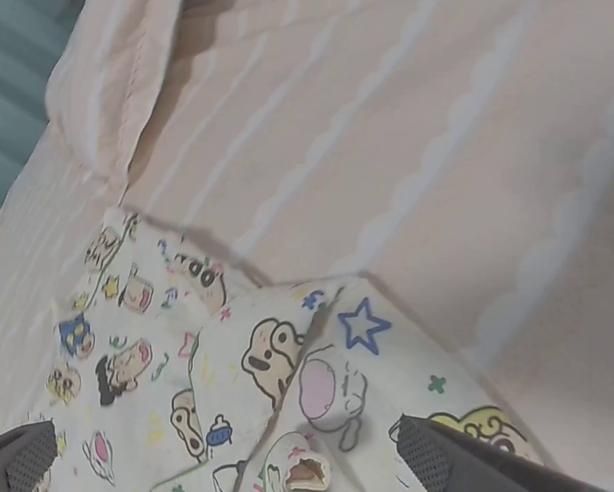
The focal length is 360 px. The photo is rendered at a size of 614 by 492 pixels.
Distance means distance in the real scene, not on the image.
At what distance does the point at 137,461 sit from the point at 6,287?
56.2cm

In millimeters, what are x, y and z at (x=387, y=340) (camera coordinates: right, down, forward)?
(37, 42, 163)

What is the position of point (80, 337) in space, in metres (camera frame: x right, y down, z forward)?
(-0.203, 0.086, 0.281)

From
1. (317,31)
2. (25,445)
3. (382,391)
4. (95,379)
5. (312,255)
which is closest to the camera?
(25,445)

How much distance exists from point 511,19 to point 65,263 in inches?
19.69

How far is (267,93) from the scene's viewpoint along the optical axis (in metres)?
0.303

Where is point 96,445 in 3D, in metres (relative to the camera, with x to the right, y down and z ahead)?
(-0.157, 0.159, 0.227)

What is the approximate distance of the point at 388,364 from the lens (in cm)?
16.0

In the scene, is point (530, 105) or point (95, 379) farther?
point (95, 379)

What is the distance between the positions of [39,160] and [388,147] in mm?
939

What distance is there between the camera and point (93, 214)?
0.395 metres

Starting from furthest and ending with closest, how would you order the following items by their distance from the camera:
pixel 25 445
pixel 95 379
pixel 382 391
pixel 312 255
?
pixel 95 379 → pixel 312 255 → pixel 382 391 → pixel 25 445

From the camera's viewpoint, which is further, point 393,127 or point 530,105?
point 393,127

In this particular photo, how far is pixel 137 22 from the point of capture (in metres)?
0.350

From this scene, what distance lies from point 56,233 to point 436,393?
527mm

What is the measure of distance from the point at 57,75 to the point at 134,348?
0.727 m

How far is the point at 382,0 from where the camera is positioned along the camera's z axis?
0.874 ft

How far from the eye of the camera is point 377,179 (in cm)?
21.3

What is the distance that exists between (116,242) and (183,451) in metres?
0.218

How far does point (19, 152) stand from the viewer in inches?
44.62

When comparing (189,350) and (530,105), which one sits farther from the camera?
(189,350)

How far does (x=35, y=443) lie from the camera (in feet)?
0.209

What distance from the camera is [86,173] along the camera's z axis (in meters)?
0.463
